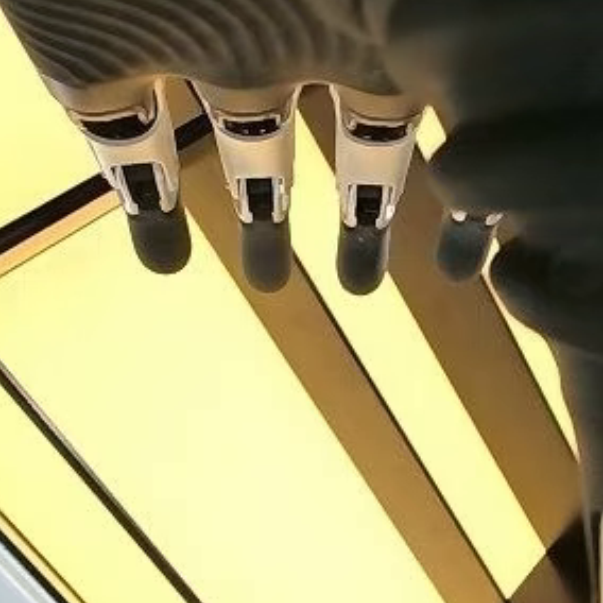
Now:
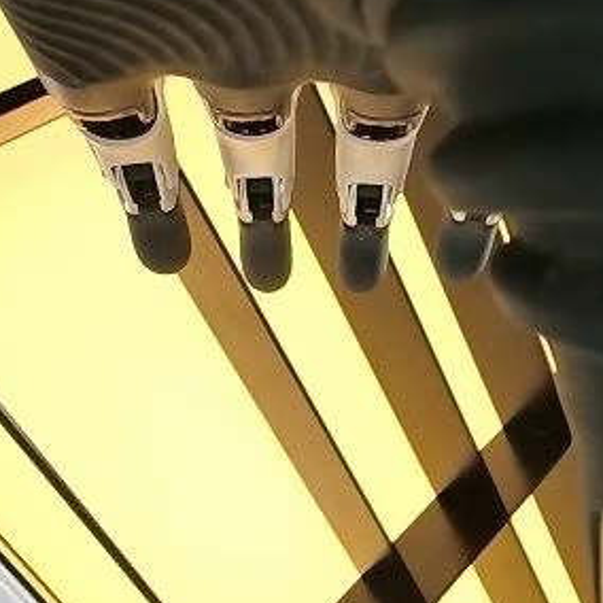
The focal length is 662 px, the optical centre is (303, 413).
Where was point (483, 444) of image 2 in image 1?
hidden
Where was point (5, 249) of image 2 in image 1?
[102, 325]
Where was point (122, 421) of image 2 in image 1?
[222, 494]
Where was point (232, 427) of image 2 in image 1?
[332, 492]
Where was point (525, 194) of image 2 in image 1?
on the gripper
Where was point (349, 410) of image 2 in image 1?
[449, 465]
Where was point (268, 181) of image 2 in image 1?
on the gripper
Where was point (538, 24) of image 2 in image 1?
on the gripper
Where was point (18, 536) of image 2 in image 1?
out of view
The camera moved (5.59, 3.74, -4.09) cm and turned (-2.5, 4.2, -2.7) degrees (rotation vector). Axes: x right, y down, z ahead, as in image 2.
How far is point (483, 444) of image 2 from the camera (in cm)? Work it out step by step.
In image 1: hidden, so can't triangulate
Depth ≈ 93.3 cm
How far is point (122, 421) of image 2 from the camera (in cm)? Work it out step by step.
In image 1: (222, 494)
Lens distortion: small
Without the rotation = (222, 494) rotated by (2.5, -4.2, 2.7) degrees = (170, 461)
Shift in x = 170 - 122 = 48 px
Pixels from centre = 170 - 303 = -133 px
Depth = (focal length * move right - pixels from centre * move ahead) / shift = (662 * 5.59 - (-133) * (-4.09)) / 48 = (3700.58 - 543.97) / 48 = 3156.61 / 48 = 65.8 cm
